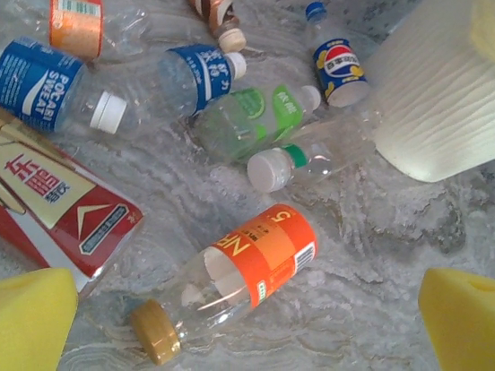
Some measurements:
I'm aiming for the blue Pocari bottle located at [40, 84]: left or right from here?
left
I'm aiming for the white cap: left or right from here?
right
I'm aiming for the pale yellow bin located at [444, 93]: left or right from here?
right
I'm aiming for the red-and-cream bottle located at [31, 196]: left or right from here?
left
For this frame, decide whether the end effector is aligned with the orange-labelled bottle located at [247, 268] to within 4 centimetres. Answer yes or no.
no
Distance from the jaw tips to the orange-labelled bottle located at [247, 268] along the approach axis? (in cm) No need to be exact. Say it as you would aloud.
thirteen centimetres
